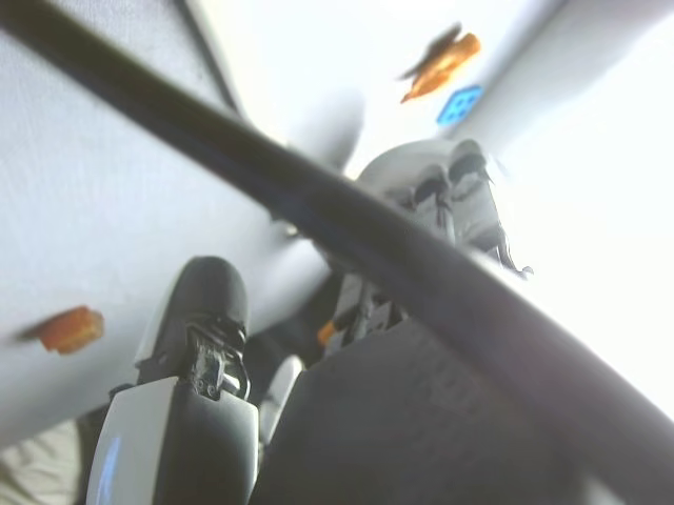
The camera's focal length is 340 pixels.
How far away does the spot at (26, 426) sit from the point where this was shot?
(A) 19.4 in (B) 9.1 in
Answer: (A) 19.4 in
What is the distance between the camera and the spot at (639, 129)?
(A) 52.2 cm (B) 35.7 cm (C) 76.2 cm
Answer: (B) 35.7 cm
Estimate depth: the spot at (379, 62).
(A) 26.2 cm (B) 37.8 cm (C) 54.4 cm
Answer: (A) 26.2 cm
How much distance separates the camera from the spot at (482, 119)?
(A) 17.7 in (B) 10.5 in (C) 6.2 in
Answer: (A) 17.7 in
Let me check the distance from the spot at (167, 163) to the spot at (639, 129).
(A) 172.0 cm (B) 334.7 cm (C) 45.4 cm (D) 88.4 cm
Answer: (C) 45.4 cm
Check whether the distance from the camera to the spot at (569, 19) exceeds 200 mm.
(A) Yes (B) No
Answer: (A) Yes
